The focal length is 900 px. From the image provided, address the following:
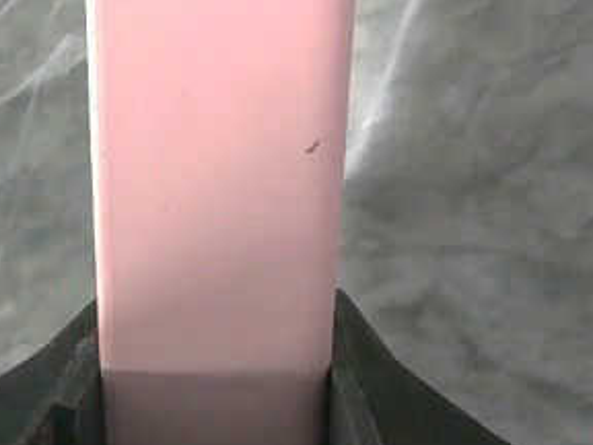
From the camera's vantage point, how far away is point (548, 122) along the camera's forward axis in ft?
0.501

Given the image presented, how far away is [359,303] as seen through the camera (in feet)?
0.570

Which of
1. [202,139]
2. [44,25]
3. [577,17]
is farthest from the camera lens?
[44,25]

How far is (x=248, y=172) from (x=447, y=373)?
0.088 metres

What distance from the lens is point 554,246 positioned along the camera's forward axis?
155mm

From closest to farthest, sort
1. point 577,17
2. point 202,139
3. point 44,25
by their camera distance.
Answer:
point 202,139
point 577,17
point 44,25

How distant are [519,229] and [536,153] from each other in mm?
14

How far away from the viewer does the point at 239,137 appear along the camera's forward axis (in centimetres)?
9.1

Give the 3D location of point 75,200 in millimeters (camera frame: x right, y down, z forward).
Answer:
(-52, -5, 206)

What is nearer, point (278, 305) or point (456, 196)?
point (278, 305)

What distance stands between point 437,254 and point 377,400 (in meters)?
0.073

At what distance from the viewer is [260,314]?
9.9 cm

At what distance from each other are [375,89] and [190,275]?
0.267 feet

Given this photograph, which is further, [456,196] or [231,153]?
[456,196]

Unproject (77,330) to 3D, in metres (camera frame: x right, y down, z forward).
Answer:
(-0.029, 0.014, 0.117)

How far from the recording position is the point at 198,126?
0.090 meters

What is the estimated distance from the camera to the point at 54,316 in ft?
0.700

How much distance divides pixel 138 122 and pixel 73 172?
4.78 inches

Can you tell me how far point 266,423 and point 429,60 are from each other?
8.3cm

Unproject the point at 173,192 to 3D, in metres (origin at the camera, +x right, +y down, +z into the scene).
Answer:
(-0.013, -0.003, 0.093)

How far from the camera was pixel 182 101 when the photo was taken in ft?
0.290

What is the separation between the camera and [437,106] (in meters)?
0.162
